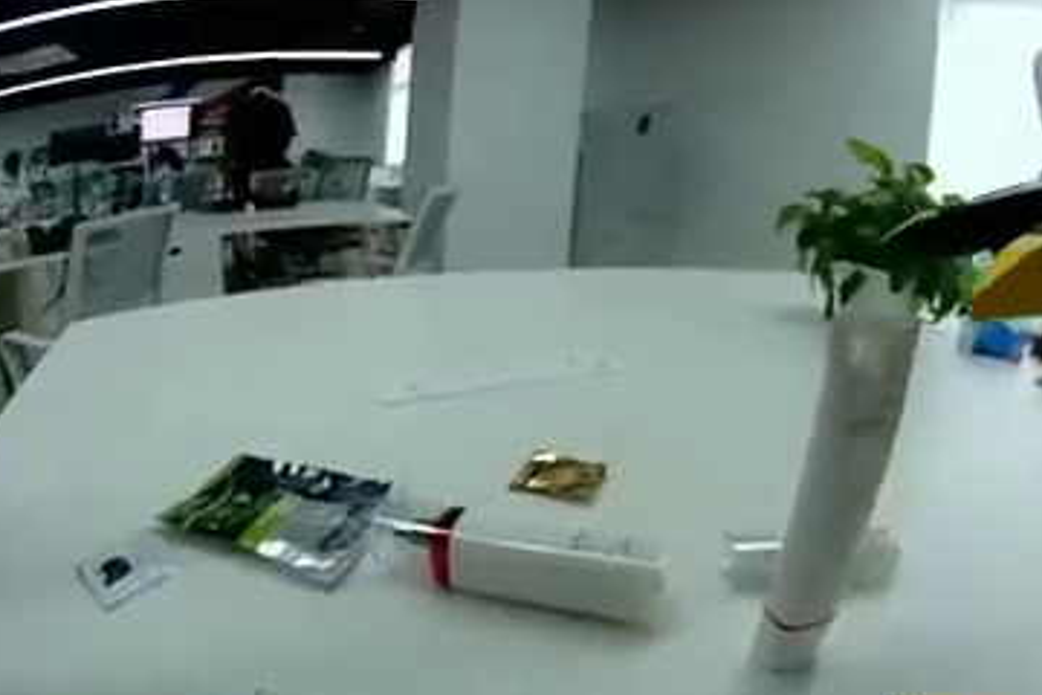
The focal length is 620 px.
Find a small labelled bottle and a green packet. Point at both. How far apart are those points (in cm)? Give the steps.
Small labelled bottle: pixel (597, 574), depth ≈ 31.8 cm
Green packet: pixel (296, 516), depth ≈ 38.2 cm
Gap in the image plane ≈ 19.9 cm
Depth gap = 38.2 − 31.8 = 6.4 cm
Straight-line distance = √(gap in the image plane² + depth gap²) = √(19.9² + 6.4²) = 20.9 cm
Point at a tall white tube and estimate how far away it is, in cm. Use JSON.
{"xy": [875, 328], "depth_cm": 22.6}
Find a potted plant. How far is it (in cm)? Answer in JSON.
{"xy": [840, 227], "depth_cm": 98.3}
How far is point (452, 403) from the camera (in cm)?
59.0
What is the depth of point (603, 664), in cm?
30.0
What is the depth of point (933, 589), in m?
0.365
